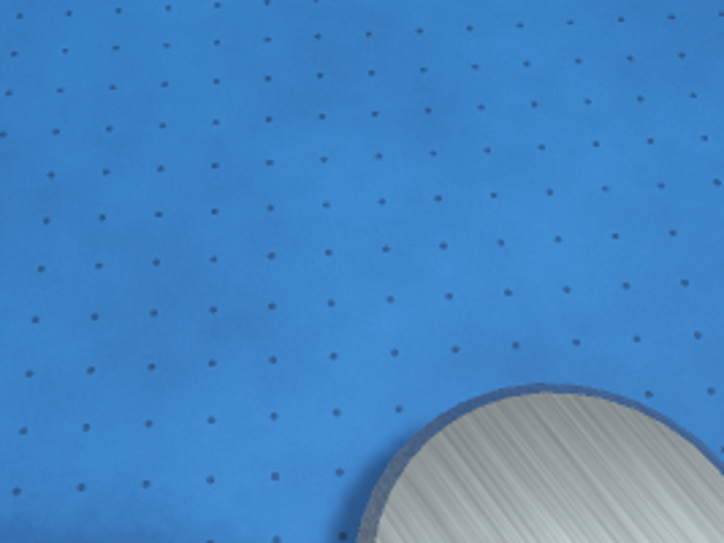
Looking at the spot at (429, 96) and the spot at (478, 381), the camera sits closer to the spot at (478, 381).
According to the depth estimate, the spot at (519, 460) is 0.205 m from the camera.
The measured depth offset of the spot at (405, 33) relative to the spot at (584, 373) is 0.059 m.
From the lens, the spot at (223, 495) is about 0.238 m away.
